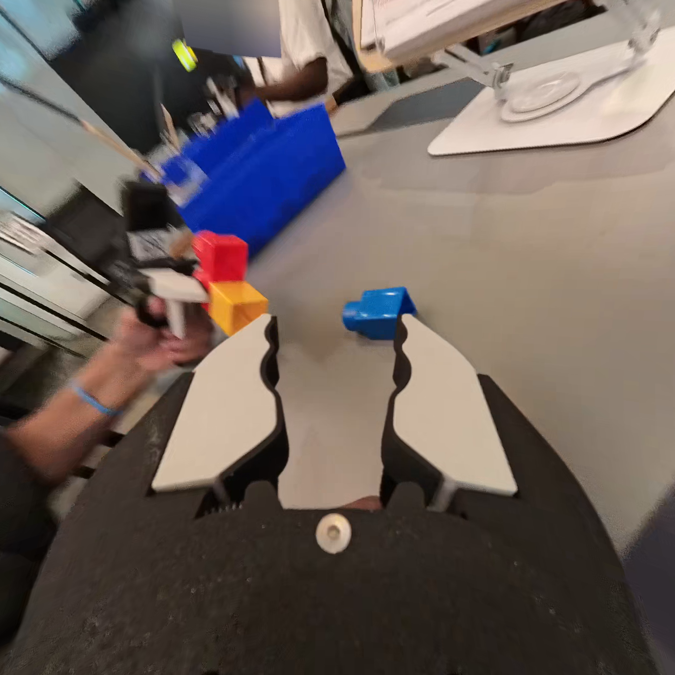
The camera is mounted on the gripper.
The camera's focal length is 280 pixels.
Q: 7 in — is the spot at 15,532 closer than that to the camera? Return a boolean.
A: False
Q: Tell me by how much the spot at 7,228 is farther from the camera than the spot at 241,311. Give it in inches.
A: 73.0
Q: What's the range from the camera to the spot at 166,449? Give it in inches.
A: 2.6
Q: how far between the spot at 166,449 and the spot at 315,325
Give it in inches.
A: 9.4
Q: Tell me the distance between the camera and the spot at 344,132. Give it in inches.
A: 25.7
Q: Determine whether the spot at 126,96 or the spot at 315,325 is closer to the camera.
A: spot at 315,325
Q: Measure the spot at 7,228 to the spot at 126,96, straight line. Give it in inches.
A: 71.8
